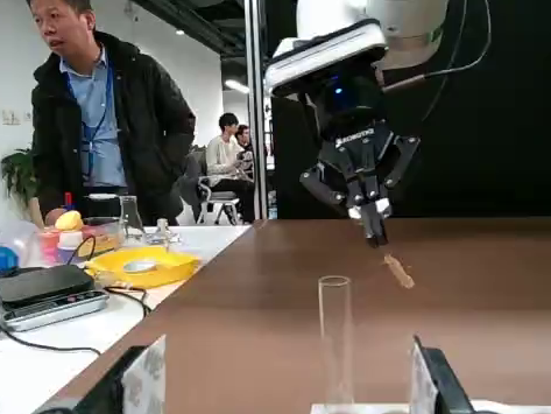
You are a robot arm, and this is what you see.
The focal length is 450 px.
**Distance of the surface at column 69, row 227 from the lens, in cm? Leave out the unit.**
107.3

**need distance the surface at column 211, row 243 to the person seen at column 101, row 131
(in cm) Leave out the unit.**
53.2

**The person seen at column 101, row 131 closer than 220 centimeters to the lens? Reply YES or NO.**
YES

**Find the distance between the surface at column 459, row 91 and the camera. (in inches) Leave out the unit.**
51.2

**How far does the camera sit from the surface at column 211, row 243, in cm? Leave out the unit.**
119.5

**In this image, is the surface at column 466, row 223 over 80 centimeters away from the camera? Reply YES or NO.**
YES

